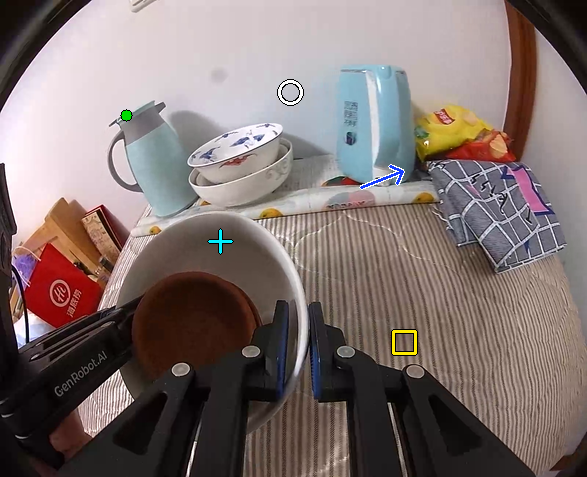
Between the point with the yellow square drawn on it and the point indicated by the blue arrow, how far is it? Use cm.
26.7

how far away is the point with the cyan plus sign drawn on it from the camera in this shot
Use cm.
13.6

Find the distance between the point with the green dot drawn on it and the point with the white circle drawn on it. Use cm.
31.8

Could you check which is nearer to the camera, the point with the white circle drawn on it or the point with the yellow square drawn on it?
point with the yellow square drawn on it

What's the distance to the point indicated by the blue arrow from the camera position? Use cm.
33.1

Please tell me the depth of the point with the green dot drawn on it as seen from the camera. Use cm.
26.1

